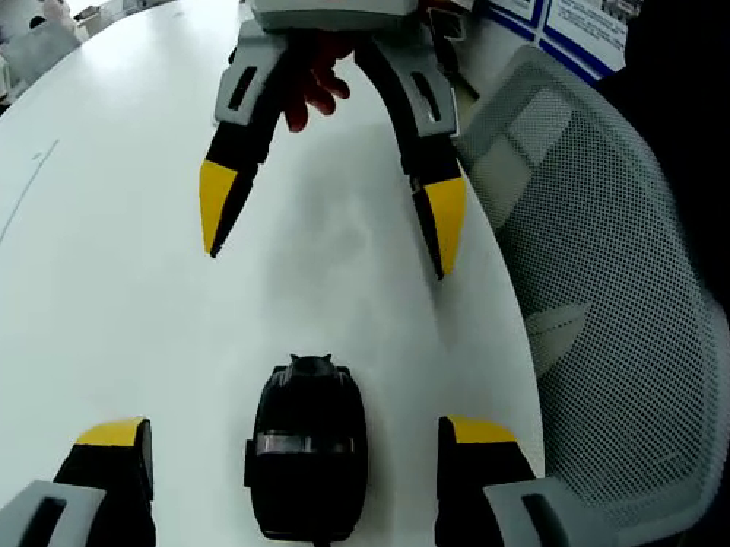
Q: What's the depth to the point at x=186, y=435, in cm? Leave out the unit.
A: 15.5
Q: how far is the point at x=177, y=406 from the point at x=210, y=458 in real life
Give it in cm. Leave out the unit.
A: 4.2
Q: How much distance separates the camera from the point at x=139, y=407, in cm? Leave out the unit.
A: 15.6
Q: camera to the point at x=554, y=368 distance pls
Give it in cm. Leave out the unit.
A: 21.6
